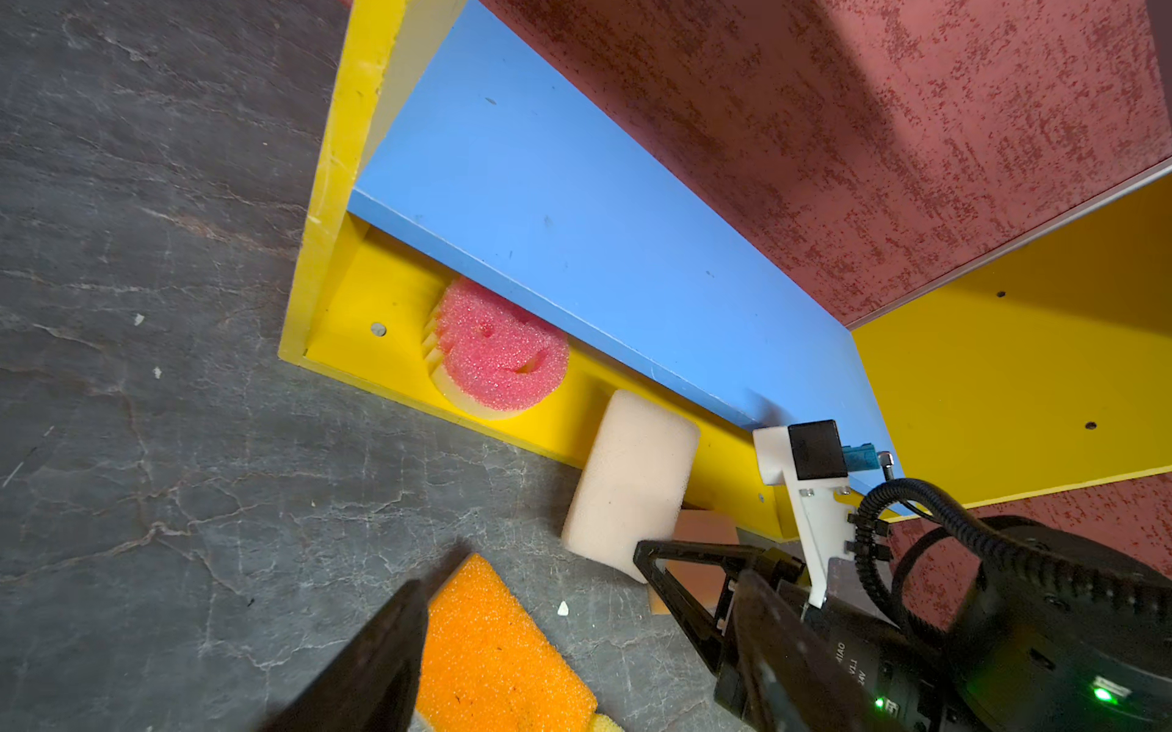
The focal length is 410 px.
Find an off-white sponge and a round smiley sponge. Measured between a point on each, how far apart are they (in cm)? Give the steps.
Off-white sponge: at (632, 484), depth ≈ 29.0 cm
Round smiley sponge: at (498, 354), depth ≈ 28.2 cm
Gap across the image ≈ 12.6 cm
Depth gap = 29.0 - 28.2 = 0.8 cm
Total distance = √(gap across the image² + depth gap²) = √(12.6² + 0.8²) = 12.6 cm
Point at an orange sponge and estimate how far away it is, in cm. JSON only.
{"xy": [498, 682], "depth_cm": 22.5}
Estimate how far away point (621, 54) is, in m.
0.46
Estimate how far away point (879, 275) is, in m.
0.73
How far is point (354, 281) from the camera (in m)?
0.28
